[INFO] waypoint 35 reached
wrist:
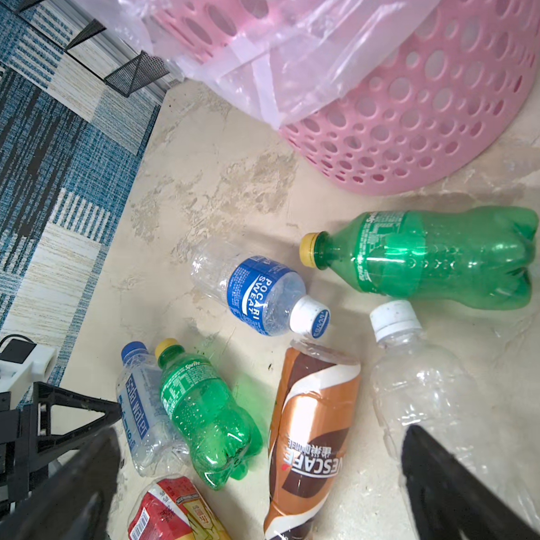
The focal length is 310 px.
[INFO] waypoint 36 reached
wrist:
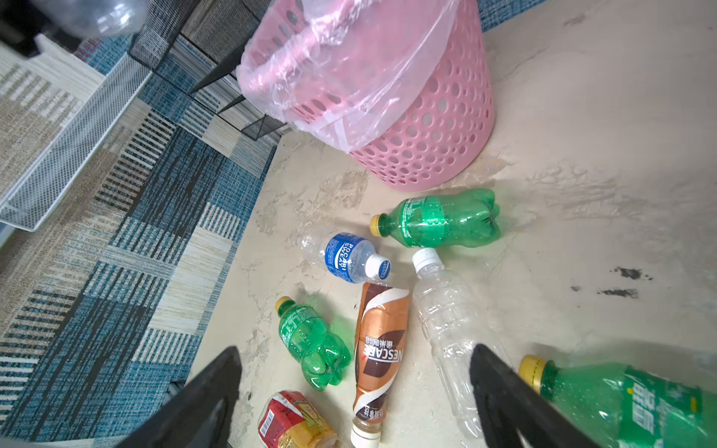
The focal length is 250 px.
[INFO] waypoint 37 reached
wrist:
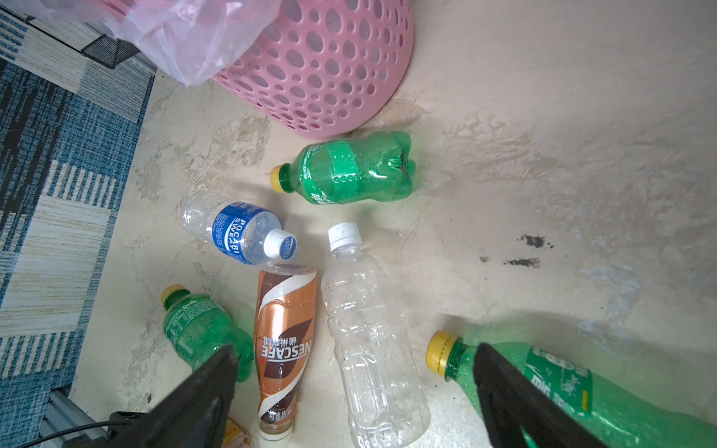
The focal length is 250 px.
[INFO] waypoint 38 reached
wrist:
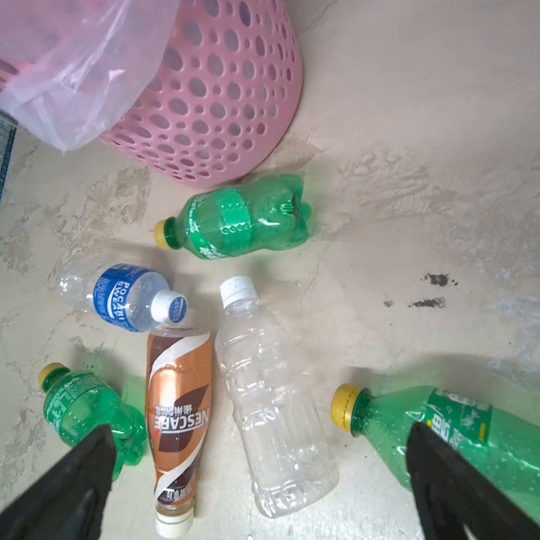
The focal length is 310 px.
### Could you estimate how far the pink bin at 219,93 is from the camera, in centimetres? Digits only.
23.7

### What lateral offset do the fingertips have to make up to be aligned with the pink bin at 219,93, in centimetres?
2.7 left

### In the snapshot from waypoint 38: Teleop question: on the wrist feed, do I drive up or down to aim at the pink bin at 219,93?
up

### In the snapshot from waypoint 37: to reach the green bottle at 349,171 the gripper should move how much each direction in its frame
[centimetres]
0.2 left, 2.3 up, 16.0 forward

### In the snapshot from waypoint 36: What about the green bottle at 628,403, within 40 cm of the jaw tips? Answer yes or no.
yes

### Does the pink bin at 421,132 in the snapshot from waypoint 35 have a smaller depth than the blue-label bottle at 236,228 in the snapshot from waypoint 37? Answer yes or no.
yes

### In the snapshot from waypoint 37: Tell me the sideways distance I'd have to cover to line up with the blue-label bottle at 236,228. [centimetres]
12.2 left

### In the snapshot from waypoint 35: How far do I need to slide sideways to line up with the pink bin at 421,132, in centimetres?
11.4 right

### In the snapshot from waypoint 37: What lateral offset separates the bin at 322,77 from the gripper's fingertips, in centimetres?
2.4 left

